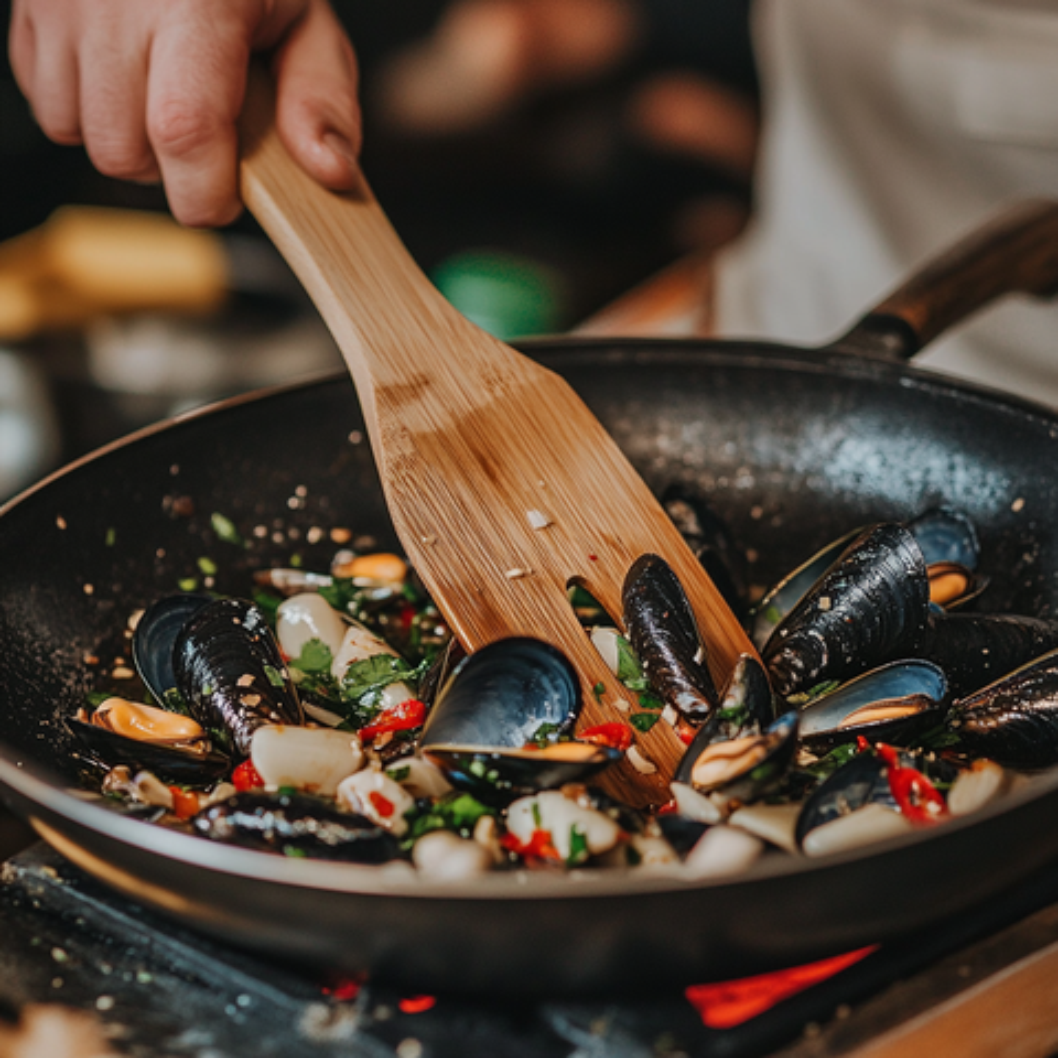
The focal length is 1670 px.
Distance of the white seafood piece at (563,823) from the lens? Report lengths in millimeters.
387 mm
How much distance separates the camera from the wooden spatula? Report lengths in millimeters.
505 mm
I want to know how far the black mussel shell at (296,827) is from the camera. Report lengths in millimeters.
386 mm
